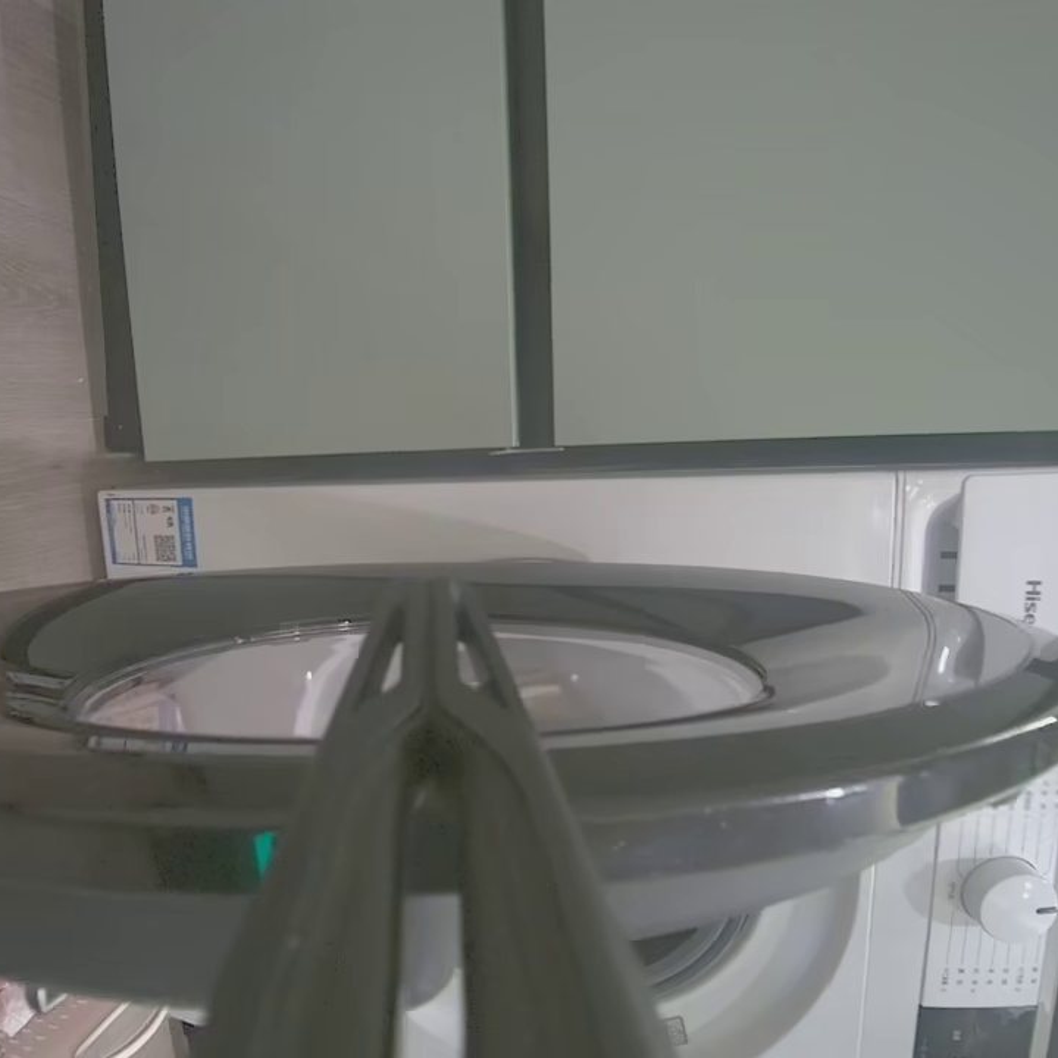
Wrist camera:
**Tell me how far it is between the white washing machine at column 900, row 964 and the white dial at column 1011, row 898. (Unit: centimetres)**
Roughly 10.1 cm

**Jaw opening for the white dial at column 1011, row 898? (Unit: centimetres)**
Roughly 6.7 cm

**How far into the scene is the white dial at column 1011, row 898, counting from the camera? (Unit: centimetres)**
Roughly 49.3 cm

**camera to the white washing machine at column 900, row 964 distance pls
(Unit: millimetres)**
Roughly 540 mm

